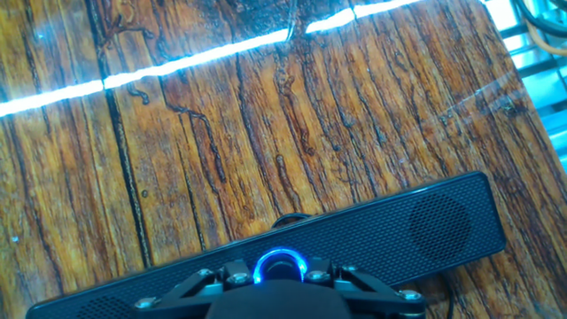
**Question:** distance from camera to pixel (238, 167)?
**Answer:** 13.1 inches, roughly.

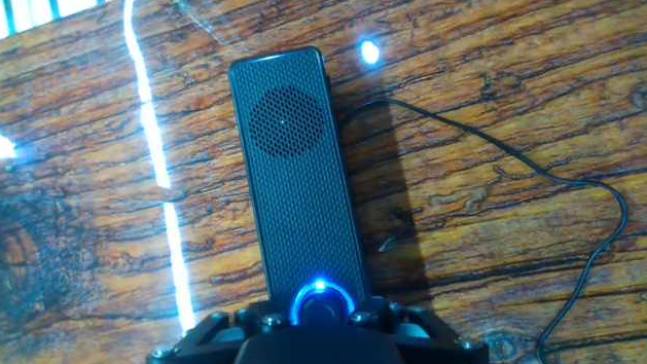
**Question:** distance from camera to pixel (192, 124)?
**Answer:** 13.7 inches, roughly.

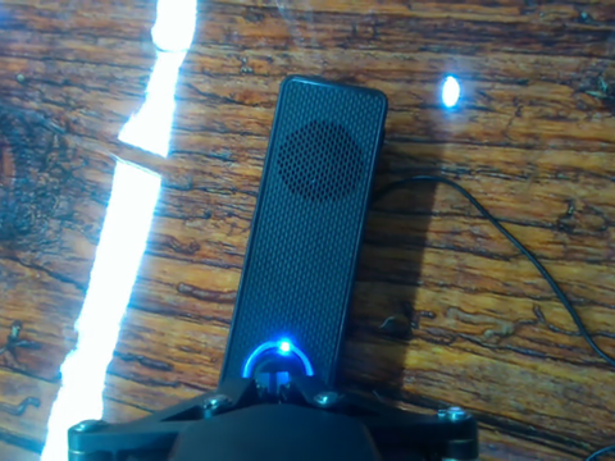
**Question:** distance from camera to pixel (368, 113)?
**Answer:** 12.0 inches, roughly.

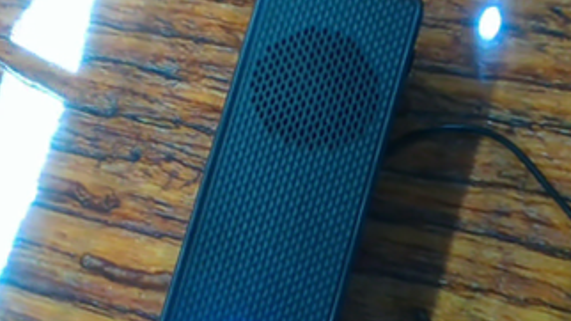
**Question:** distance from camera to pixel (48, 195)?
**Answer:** 13.6 inches, roughly.

